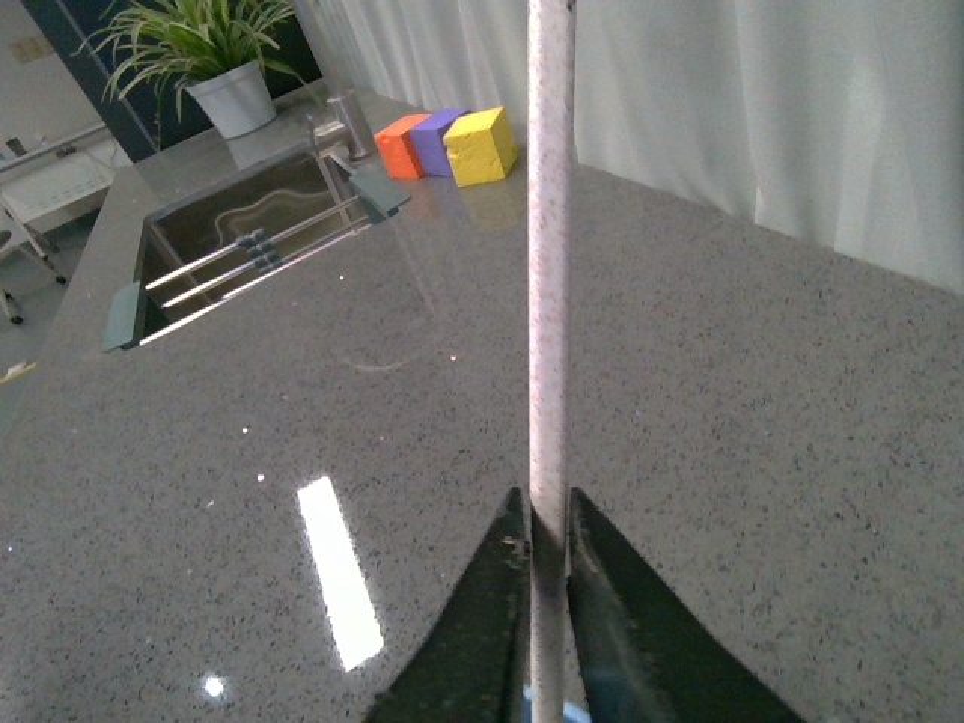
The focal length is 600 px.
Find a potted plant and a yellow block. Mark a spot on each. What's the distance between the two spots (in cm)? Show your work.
Potted plant: at (202, 45), depth ~ 117.3 cm
Yellow block: at (479, 143), depth ~ 64.1 cm
Gap across the image ~ 67.8 cm
Depth gap = 117.3 - 64.1 = 53.2 cm
Straight-line distance = sqrt(gap across the image**2 + depth gap**2) = sqrt(67.8**2 + 53.2**2) = 86.2 cm
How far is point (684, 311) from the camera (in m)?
0.394
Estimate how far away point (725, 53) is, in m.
0.398
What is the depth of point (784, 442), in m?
0.290
